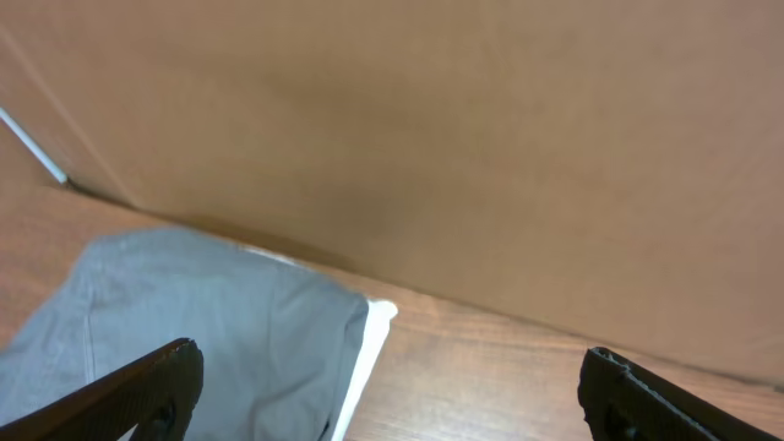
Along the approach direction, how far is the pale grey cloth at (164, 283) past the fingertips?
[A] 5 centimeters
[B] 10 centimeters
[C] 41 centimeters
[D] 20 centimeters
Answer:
D
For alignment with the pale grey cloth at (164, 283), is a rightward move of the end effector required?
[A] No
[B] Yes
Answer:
A
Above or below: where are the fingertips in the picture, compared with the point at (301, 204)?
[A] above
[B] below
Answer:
B
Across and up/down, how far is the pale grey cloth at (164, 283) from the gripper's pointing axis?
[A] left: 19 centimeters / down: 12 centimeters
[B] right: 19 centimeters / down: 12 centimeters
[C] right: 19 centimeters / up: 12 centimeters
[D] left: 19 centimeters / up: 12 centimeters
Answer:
A
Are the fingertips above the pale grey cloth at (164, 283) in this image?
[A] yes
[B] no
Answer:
B
